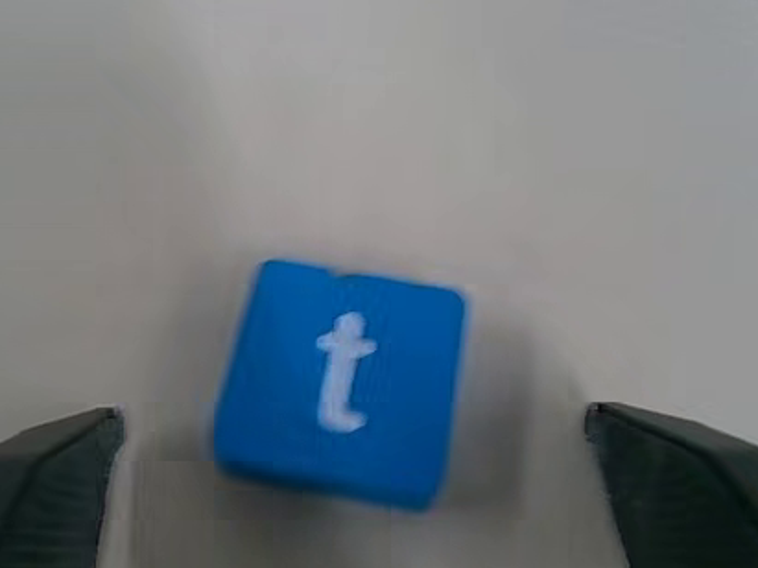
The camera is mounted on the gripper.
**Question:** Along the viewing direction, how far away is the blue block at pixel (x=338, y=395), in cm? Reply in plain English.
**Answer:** The z-distance from the camera to the blue block at pixel (x=338, y=395) is 10.3cm.

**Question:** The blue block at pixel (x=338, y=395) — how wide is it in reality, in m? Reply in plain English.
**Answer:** Width-wise, the blue block at pixel (x=338, y=395) comes in at 0.032m.

